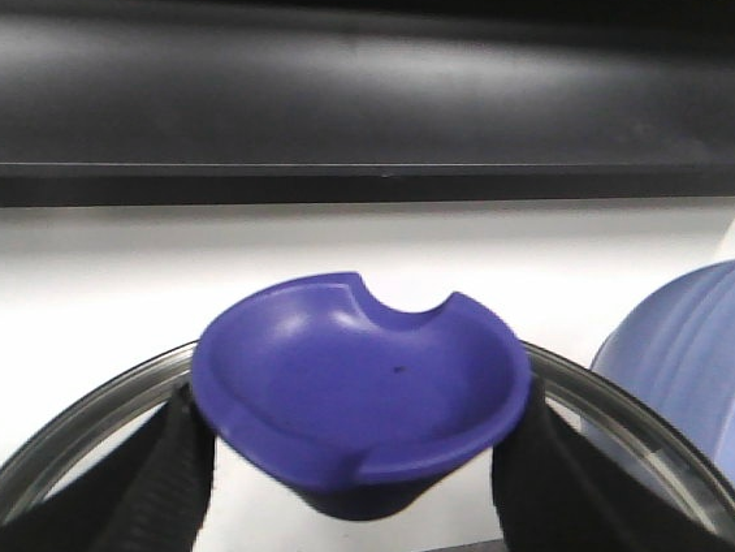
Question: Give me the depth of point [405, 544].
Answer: Approx. 52.5 centimetres

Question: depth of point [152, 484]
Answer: Approx. 8.7 centimetres

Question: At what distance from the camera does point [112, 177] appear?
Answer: Approx. 30.3 centimetres

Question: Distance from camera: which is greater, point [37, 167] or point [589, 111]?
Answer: Point [589, 111]

